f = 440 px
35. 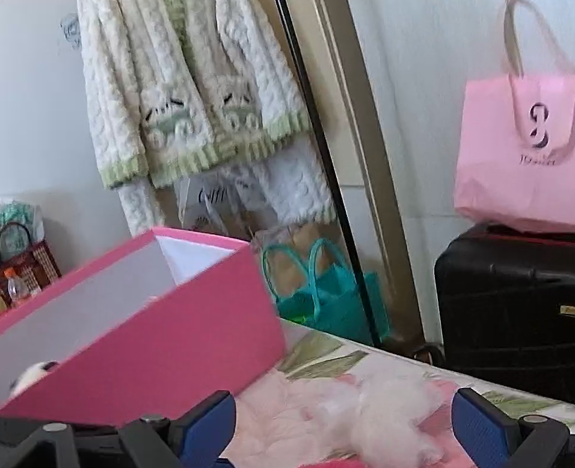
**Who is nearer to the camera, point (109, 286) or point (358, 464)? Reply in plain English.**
Comparing point (109, 286) and point (358, 464), the smaller distance from the camera belongs to point (358, 464).

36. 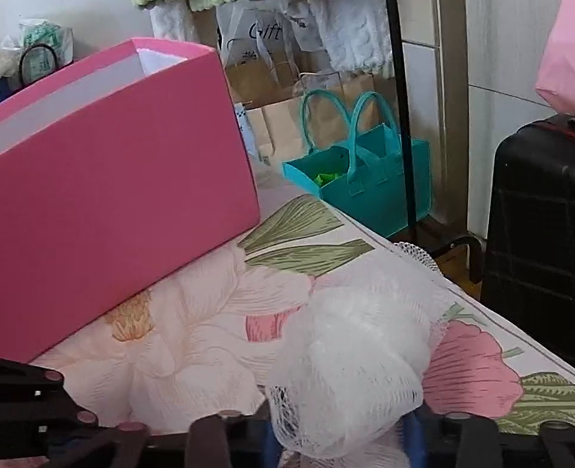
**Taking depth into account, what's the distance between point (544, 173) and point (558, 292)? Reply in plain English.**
In the real scene, point (544, 173) and point (558, 292) are separated by 18.5 cm, point to point.

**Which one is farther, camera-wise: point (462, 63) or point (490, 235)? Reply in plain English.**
Comparing point (490, 235) and point (462, 63), the more distant object is point (462, 63).

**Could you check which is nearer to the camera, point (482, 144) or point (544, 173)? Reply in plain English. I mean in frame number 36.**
The nearer to the camera, of point (482, 144) and point (544, 173), is point (544, 173).

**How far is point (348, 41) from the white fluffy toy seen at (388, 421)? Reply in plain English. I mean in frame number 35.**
Measured point to point, point (348, 41) and the white fluffy toy seen at (388, 421) are 110.8 cm apart.

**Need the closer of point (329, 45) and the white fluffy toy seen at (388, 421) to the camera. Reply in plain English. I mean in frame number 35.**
Between point (329, 45) and the white fluffy toy seen at (388, 421), the one that comes first in depth is the white fluffy toy seen at (388, 421).

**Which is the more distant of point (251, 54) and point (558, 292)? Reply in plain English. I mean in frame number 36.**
Between point (558, 292) and point (251, 54), the one that lies farther from the camera is point (251, 54).

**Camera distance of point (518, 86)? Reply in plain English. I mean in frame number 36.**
The depth of point (518, 86) is 73.1 cm.

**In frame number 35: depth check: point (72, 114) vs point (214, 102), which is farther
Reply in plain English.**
Of the two, point (72, 114) and point (214, 102), the farther is point (72, 114).

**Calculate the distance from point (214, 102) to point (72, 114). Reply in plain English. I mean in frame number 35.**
A straight line from point (214, 102) to point (72, 114) would be 71.2 cm long.

